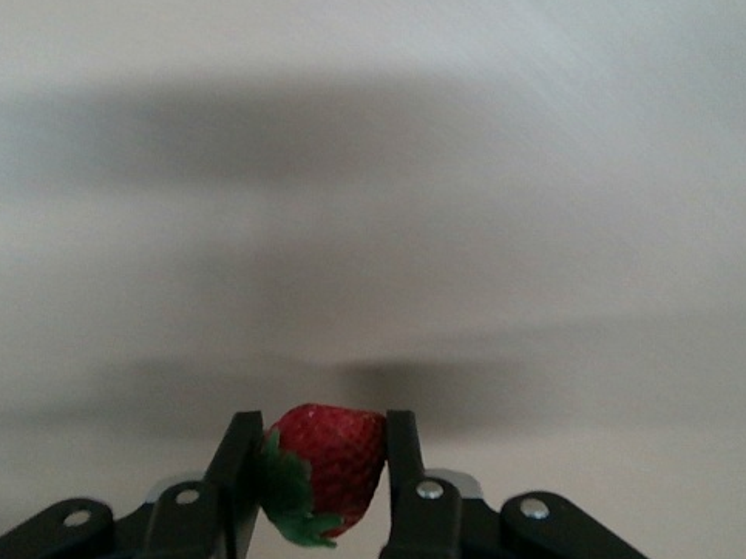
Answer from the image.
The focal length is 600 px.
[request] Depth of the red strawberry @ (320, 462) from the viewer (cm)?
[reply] about 13.8 centimeters
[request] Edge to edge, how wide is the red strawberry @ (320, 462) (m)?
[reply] about 0.029 meters
